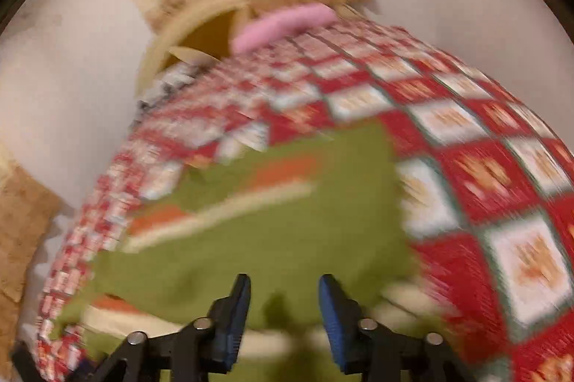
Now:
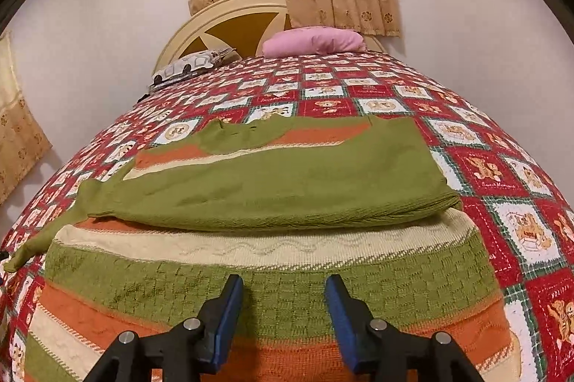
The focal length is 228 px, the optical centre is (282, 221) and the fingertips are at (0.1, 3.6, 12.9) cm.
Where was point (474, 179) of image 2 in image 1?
[469, 197]
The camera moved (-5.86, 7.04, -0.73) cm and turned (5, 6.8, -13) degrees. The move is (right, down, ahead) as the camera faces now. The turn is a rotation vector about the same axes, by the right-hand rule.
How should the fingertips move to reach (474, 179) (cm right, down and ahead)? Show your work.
In image 1: (469, 197)
Lens distortion: too large to triangulate
Estimated depth ~ 17.0 cm
Right of the camera ~ 20.0 cm
Down from the camera ~ -4.4 cm
Offset = (right, down, depth) - fingertips = (20.0, -4.4, 17.0) - (0.1, 3.6, 12.9) = (19.9, -8.0, 4.1) cm
Is that point where the fingertips would close? no
